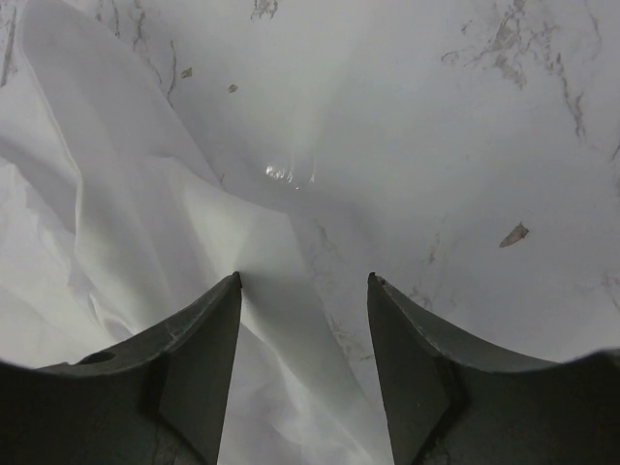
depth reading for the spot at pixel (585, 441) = 0.038m
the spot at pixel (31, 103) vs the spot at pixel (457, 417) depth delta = 0.162m
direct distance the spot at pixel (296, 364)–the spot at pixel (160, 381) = 0.113m
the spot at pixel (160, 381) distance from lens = 0.069m
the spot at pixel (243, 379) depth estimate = 0.190m
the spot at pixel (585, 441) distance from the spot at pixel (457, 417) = 0.025m
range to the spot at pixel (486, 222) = 0.155m
